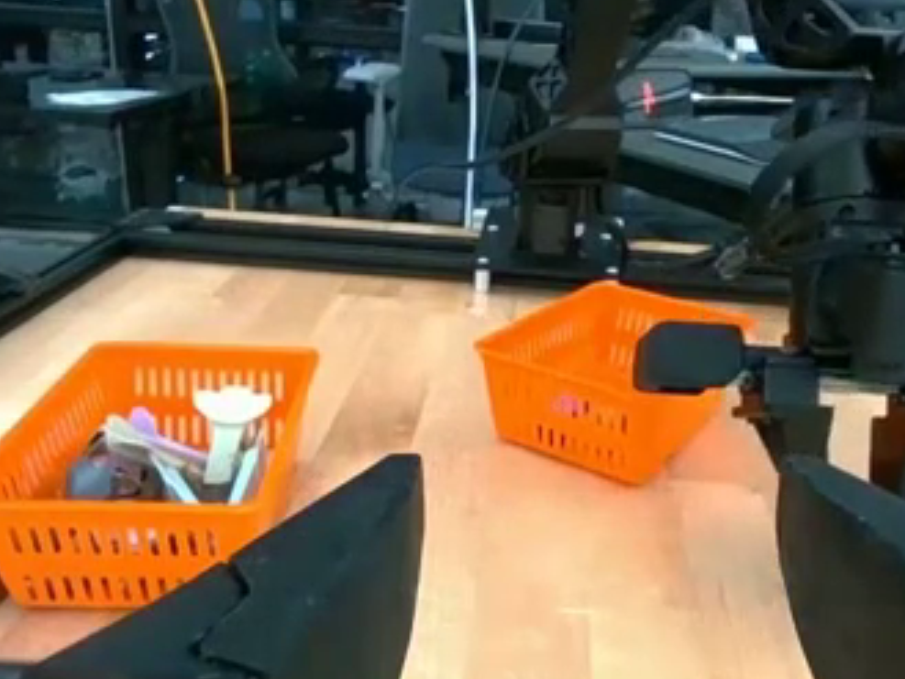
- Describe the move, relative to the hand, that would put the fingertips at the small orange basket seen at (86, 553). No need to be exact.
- 17 cm left, 13 cm down and 19 cm forward from the fingertips.
